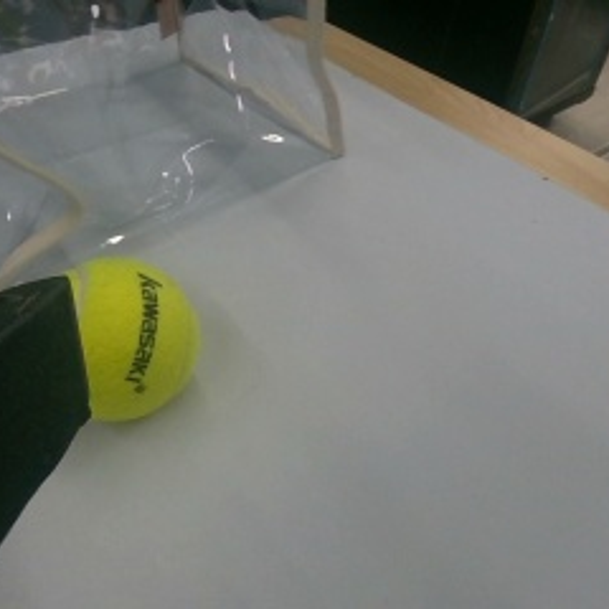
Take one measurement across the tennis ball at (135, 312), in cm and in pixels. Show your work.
Actual span ≈ 5.9 cm
Edges: (126, 259), (152, 409)
Span in the image = √((152 - 126)² + (409 - 259)²) = 152 px
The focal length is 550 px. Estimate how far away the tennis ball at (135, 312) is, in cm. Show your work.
Depth = focal length · actual span / span in the image = 550 · 5.9 / 152 = 21.3 cm
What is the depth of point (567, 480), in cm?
22.9
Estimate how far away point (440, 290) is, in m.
0.304
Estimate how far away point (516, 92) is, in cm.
151.9
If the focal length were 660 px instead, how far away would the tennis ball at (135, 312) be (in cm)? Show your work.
Depth = focal length · actual span / span in the image = 660 · 5.9 / 152 = 25.6 cm
